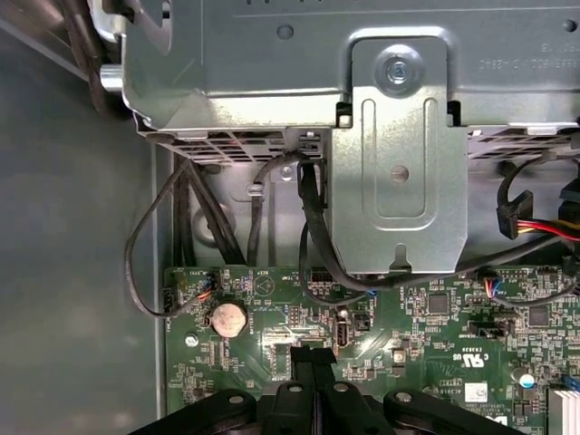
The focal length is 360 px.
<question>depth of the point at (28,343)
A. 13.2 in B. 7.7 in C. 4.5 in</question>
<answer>C. 4.5 in</answer>
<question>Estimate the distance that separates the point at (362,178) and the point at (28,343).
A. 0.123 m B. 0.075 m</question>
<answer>A. 0.123 m</answer>
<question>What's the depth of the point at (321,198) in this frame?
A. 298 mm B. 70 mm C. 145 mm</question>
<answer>C. 145 mm</answer>
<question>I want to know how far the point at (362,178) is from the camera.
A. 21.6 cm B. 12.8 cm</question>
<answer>B. 12.8 cm</answer>
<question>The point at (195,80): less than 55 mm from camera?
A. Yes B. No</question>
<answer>B. No</answer>
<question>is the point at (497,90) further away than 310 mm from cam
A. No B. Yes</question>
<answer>A. No</answer>
